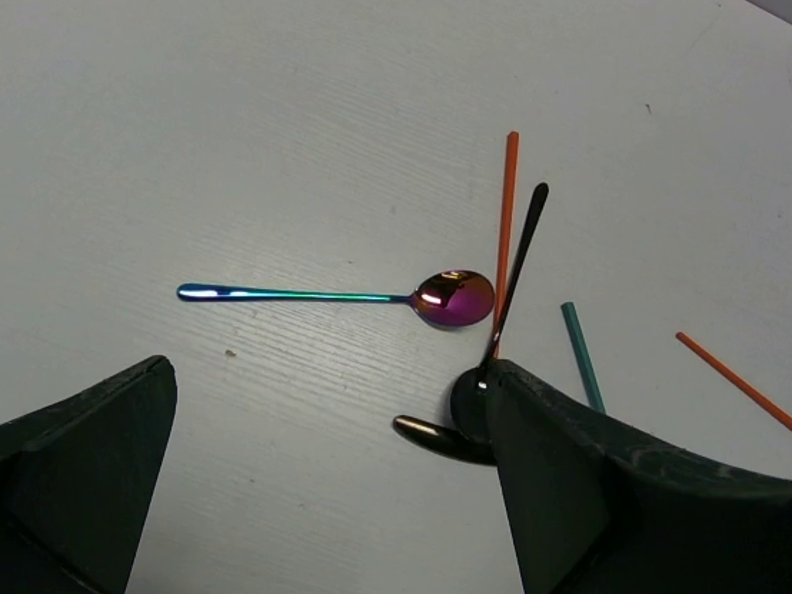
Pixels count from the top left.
From the jaws, how far left or right is the black spoon?
right 0.083 m

Should the end effector go left or right so it's aligned with the teal chopstick?
right

how much further does the gripper need to advance to be level with the teal chopstick
about 0.177 m

